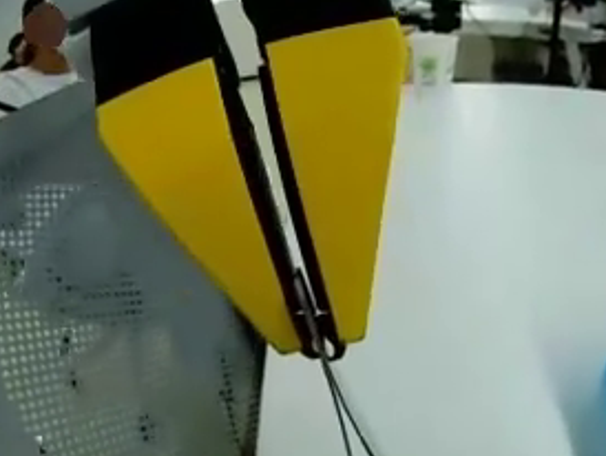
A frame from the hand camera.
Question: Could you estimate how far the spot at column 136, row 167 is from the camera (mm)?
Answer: 64 millimetres

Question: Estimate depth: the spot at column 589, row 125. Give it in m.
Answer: 0.473 metres

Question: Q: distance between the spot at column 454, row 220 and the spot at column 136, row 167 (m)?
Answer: 0.277 metres

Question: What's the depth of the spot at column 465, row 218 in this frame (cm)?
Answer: 31.0 centimetres

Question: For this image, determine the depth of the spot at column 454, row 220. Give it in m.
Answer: 0.310 metres

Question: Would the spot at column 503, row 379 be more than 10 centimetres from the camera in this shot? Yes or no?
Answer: yes

